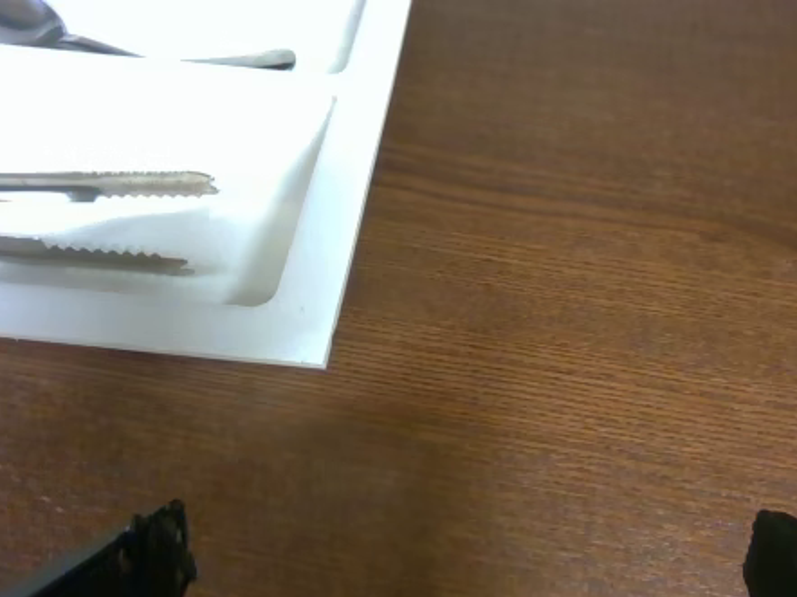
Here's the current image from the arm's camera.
Operator check: the spoon left or right of TCP? Format: JSON

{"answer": "left"}

How far forward of the tool tip is the spoon, along the tool axis? Give it in centimetres. Format: JSON

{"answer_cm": 24}

